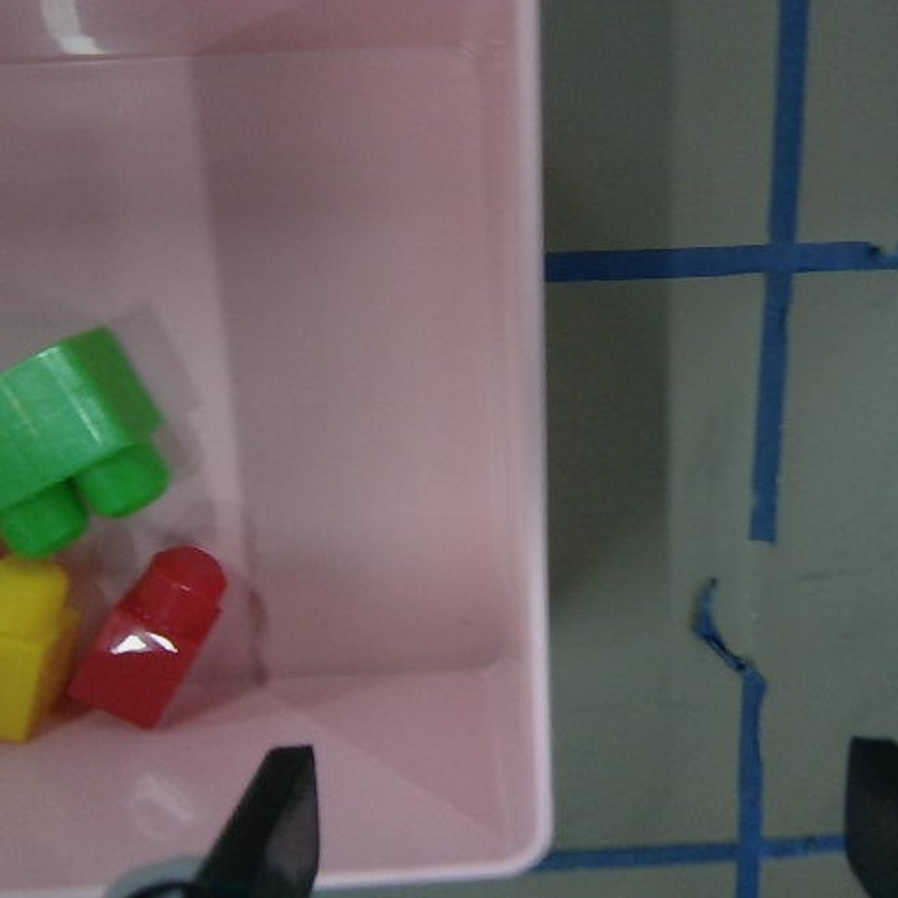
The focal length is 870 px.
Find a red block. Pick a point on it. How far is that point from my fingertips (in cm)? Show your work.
Where the fingertips would meet: pixel (576, 762), depth ~ 16.0 cm
Red block: pixel (144, 650), depth ~ 29.3 cm
Ahead = object depth - fingertip depth = 29.3 - 16.0 = 13.3 cm
Right of the fingertips ~ -13.6 cm
Down from the fingertips ~ 1.0 cm
Straight-line distance = sqrt(ahead**2 + right**2 + down**2) = sqrt(13.3**2 + (-13.6)**2 + 1.0**2) = 19.0 cm
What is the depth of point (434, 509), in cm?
31.8
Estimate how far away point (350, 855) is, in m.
0.24
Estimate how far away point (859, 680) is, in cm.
34.2
